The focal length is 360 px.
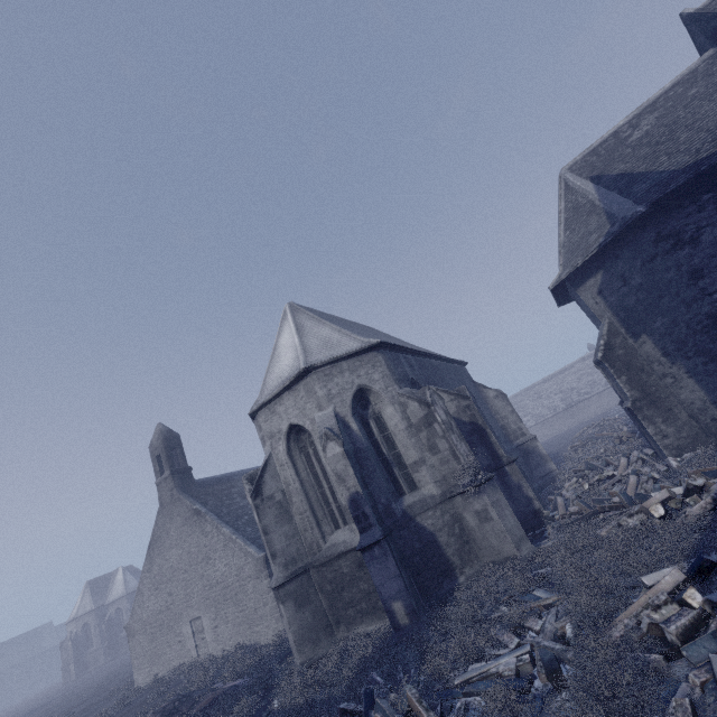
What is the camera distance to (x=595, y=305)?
13.4 meters

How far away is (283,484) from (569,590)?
8.03 metres

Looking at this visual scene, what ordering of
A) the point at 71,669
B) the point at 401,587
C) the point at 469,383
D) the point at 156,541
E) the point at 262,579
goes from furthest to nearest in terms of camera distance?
1. the point at 71,669
2. the point at 156,541
3. the point at 469,383
4. the point at 262,579
5. the point at 401,587

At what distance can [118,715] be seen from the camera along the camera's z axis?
16094 mm

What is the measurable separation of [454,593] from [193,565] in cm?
1602

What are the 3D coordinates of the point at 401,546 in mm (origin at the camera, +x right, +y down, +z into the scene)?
(1160, 5046, 9641)

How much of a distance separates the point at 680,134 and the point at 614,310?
5.86 meters

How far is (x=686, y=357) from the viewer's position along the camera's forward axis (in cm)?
1133

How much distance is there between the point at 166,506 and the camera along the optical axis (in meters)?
20.9

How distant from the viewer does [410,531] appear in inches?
388

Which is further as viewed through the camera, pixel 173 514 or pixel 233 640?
pixel 173 514

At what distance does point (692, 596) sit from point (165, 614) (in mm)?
24408

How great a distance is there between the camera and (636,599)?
214 inches

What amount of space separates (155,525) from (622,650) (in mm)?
23746

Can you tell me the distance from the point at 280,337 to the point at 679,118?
634 inches

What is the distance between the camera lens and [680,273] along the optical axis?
1080 centimetres

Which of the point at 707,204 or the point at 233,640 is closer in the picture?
the point at 707,204

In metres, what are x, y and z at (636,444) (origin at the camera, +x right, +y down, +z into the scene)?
(12.33, 3.80, 15.88)

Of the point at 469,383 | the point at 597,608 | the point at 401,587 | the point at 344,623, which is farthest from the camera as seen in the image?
the point at 469,383

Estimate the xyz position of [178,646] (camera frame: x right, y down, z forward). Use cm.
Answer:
(-962, 1543, 1917)

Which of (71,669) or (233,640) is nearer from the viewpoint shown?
(233,640)

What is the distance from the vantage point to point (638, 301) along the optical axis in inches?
476

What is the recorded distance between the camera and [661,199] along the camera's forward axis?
34.7 ft
